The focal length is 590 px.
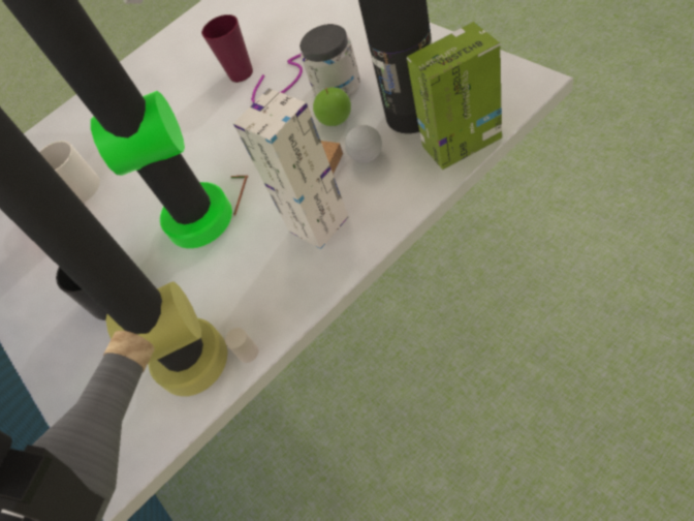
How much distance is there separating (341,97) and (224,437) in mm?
951

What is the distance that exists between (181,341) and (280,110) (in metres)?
0.30

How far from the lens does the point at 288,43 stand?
1.14m

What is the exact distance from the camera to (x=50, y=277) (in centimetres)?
94.5

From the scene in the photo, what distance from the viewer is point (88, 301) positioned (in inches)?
32.40

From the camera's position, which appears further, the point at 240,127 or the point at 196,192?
the point at 196,192

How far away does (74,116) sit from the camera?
1.18 m

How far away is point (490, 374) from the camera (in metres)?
1.44

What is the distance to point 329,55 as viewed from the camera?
0.94 m

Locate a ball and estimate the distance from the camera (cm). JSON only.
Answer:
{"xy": [363, 144], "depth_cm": 88.0}

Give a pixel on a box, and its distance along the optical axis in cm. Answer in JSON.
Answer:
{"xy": [293, 165], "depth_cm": 72.3}

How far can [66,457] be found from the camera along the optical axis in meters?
0.34

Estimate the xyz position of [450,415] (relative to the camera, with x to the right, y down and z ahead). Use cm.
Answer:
(24.3, 36.3, 140.5)

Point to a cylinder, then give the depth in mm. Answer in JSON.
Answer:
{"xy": [242, 344], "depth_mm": 740}

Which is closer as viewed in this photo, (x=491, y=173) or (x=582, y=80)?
(x=491, y=173)

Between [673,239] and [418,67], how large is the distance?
1072 mm

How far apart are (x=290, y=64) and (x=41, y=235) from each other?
26.87 inches

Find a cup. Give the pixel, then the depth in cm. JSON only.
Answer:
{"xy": [228, 47], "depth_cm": 103.9}

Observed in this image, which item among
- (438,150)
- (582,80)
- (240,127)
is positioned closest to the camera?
(240,127)

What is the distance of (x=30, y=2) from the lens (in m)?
0.58

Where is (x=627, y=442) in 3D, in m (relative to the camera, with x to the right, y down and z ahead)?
(0.595, 0.388, 1.291)
